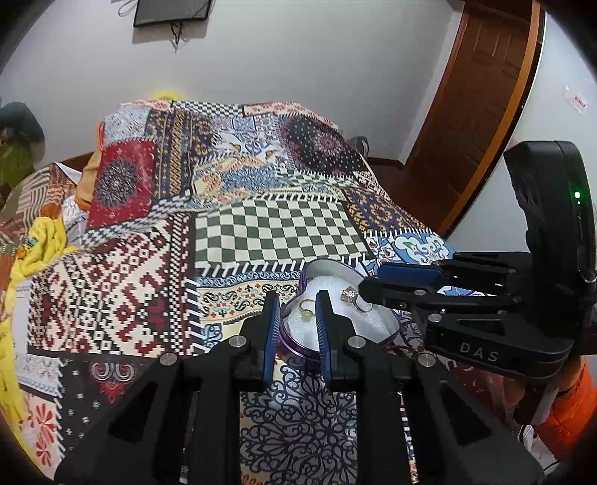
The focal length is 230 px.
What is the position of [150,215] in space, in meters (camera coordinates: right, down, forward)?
(-0.276, -0.046, 0.359)

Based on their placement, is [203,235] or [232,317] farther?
[203,235]

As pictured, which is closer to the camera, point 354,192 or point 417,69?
point 354,192

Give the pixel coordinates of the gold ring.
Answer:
(306, 312)

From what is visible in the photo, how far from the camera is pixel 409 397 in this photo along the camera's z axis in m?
0.058

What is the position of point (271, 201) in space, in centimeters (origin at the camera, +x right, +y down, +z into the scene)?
(-3.7, -5.1, 29.2)

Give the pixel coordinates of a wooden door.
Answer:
(478, 112)

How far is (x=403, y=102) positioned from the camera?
156.6 centimetres

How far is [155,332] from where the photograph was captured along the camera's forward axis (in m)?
0.154

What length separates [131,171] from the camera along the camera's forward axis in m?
0.379

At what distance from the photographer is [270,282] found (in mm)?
215

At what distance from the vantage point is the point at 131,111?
39.2cm

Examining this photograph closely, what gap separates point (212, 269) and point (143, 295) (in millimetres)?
75

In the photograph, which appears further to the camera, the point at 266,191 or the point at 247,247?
the point at 266,191

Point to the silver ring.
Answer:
[353, 297]

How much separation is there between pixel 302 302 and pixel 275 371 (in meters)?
0.061

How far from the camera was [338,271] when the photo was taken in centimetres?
21.3

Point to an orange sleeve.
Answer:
(571, 410)

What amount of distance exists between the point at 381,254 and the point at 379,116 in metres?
1.783

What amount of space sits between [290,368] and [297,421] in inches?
1.74

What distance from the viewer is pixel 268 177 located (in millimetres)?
418
